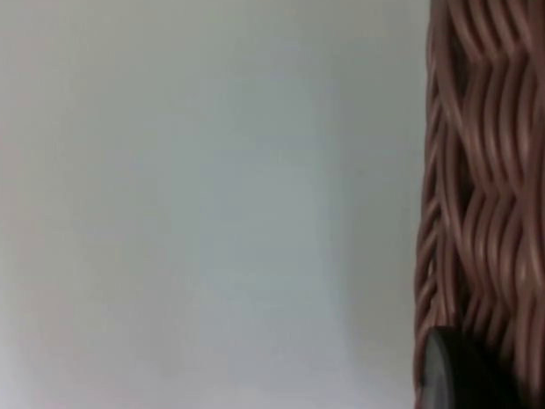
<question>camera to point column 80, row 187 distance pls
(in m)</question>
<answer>about 0.238 m</answer>
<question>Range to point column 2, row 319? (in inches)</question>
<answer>about 9.0 in</answer>
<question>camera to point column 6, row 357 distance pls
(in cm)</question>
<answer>about 23.1 cm</answer>
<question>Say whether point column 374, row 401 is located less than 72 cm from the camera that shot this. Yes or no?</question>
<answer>yes</answer>
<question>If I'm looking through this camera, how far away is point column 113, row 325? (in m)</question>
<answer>about 0.246 m</answer>
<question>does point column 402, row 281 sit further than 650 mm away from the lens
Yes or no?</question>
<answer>no</answer>
